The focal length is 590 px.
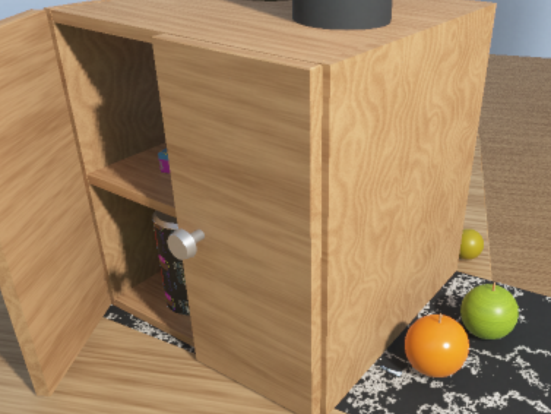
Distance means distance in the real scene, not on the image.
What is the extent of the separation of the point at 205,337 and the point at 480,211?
51.5cm

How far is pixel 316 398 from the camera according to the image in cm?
54.7

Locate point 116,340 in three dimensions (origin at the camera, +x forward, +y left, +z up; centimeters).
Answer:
(68.0, 17.7, -14.9)

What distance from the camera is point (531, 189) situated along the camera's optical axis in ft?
8.571

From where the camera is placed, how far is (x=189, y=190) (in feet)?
1.741

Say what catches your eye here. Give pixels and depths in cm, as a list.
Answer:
- ball (471, 245): 76.8 cm

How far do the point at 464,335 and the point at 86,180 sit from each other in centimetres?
42.6

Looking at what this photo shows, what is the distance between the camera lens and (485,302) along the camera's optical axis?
24.45 inches

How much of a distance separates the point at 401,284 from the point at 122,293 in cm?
33.9

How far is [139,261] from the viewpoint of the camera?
0.745m

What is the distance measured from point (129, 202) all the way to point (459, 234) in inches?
15.91

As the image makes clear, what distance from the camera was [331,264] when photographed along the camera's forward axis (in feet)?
1.583

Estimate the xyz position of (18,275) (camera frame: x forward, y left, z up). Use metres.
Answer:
(0.546, 0.223, -0.061)

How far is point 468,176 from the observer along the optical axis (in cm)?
70.0

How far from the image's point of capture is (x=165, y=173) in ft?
2.134
